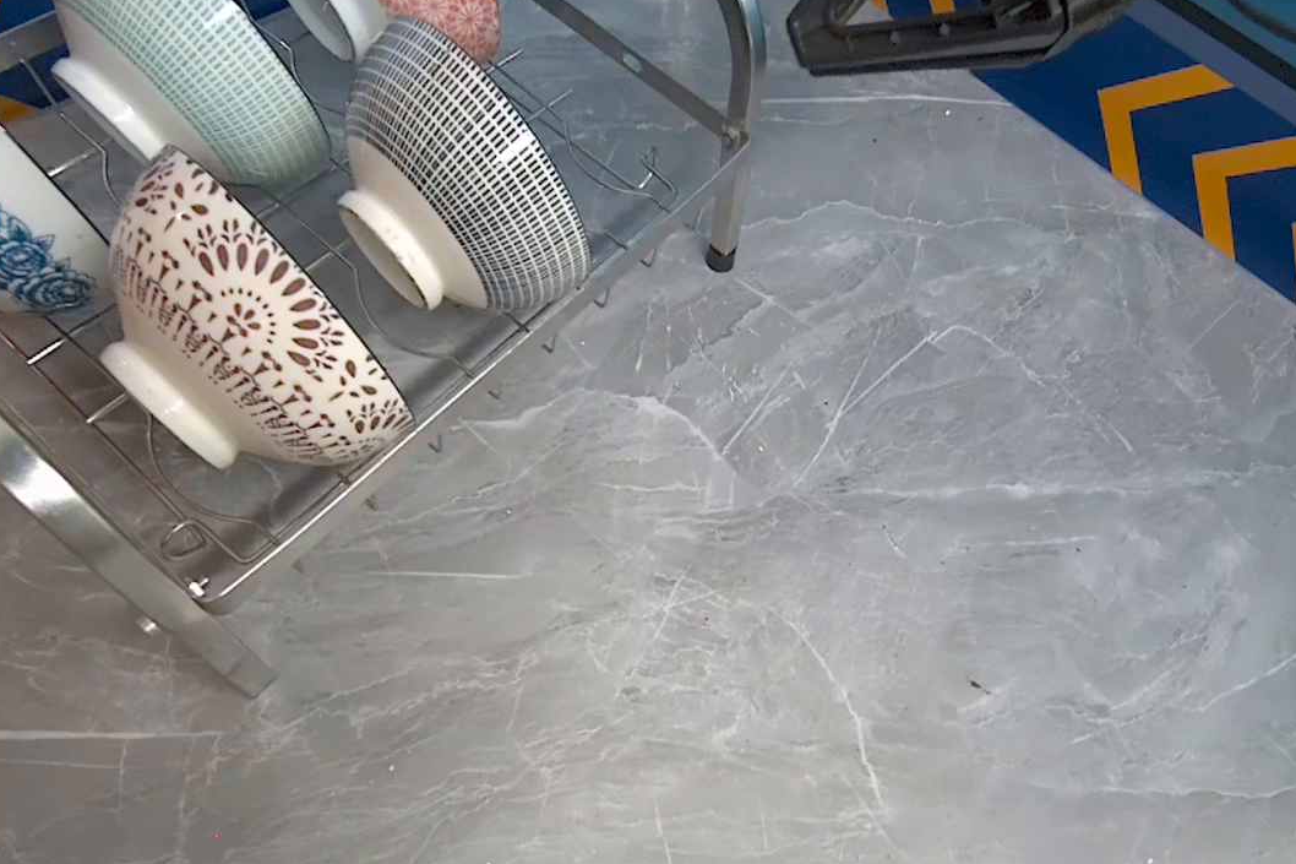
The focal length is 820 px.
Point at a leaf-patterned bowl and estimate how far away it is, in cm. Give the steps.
Location: (240, 356)
Edge pixels: (154, 414), (302, 272)
Apparent span = √((302 - 154)² + (414 - 272)²) = 205 px
Physical span ≈ 6.4 cm
Distance = focal length · physical span / apparent span = 820 · 6.4 / 205 = 25.6 cm
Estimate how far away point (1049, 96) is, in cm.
64.6
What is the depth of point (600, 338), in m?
0.431
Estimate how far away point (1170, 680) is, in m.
0.403
